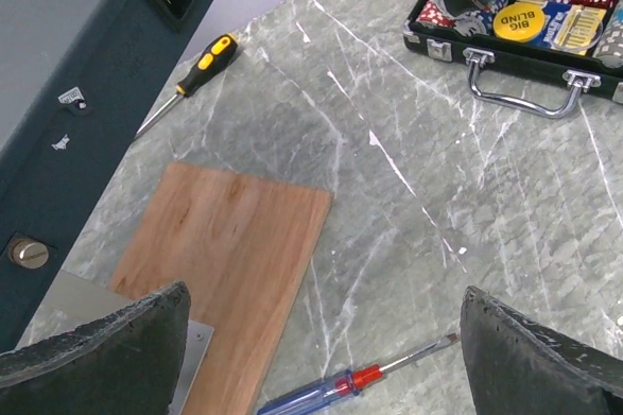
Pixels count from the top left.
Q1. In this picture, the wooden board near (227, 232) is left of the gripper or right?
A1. I'm going with left.

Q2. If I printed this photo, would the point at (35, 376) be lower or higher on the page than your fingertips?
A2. The point at (35, 376) is lower in the photo.

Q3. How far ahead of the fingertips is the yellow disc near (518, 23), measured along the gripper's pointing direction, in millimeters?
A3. Still 389mm.

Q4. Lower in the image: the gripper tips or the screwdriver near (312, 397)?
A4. In the image, the screwdriver near (312, 397) appears lower than the gripper tips.

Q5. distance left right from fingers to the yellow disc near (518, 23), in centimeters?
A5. From here, 18.2cm to the right.

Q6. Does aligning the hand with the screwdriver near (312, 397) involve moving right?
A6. no

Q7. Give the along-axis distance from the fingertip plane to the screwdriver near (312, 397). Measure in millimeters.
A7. Approximately 65mm.

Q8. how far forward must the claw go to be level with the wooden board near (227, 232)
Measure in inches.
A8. Approximately 9.4in.

